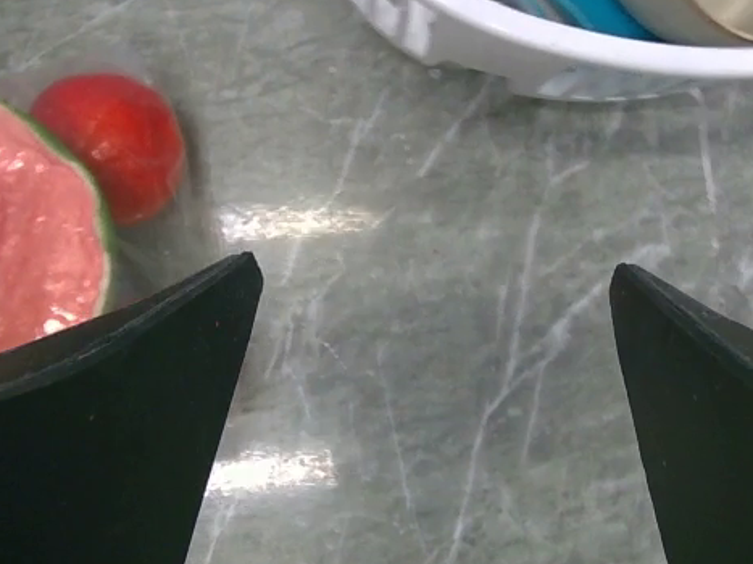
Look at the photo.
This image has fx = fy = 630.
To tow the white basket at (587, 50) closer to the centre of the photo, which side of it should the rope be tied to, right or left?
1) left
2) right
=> 1
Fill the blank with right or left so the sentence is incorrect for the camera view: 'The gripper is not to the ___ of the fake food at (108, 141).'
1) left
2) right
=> 2
